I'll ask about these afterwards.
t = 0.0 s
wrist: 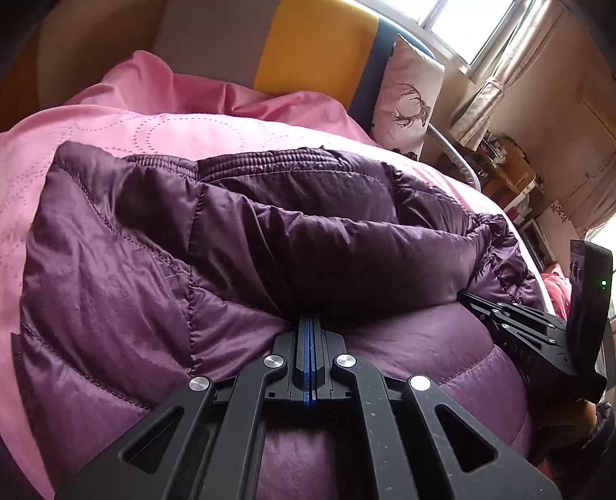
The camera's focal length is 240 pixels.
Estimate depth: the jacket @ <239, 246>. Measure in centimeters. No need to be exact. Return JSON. {"answer_cm": 10}
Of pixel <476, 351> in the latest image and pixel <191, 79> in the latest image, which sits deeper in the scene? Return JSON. {"answer": "pixel <191, 79> in the latest image"}
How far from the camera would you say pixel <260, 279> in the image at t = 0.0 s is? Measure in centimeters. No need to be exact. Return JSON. {"answer_cm": 11}
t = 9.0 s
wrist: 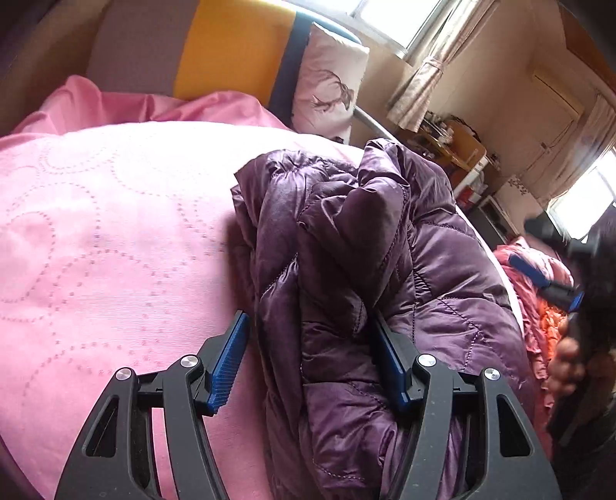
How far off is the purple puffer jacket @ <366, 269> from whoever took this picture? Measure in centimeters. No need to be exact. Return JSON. {"answer_cm": 10}
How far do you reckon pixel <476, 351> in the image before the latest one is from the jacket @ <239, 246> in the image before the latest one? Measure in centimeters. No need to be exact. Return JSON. {"answer_cm": 14}
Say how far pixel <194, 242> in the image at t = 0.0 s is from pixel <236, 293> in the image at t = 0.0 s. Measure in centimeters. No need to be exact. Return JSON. {"answer_cm": 3}
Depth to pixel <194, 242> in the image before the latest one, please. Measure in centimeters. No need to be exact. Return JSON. {"answer_cm": 10}
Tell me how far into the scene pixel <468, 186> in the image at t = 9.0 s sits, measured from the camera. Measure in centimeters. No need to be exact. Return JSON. {"answer_cm": 193}
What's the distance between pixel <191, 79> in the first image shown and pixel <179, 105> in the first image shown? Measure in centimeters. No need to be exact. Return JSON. {"answer_cm": 9}
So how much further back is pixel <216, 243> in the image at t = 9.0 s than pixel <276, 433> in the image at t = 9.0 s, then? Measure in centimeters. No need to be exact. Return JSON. {"answer_cm": 9}
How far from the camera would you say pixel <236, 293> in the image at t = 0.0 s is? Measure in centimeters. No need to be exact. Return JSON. {"answer_cm": 10}
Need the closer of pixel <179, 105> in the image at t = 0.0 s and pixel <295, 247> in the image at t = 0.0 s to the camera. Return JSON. {"answer": "pixel <295, 247> in the image at t = 0.0 s"}
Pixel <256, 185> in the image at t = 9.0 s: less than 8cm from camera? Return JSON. {"answer": false}
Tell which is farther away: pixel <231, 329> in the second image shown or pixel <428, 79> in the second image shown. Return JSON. {"answer": "pixel <428, 79> in the second image shown"}
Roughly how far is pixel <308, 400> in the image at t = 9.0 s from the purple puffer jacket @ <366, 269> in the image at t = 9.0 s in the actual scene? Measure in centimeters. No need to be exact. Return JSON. {"answer_cm": 6}
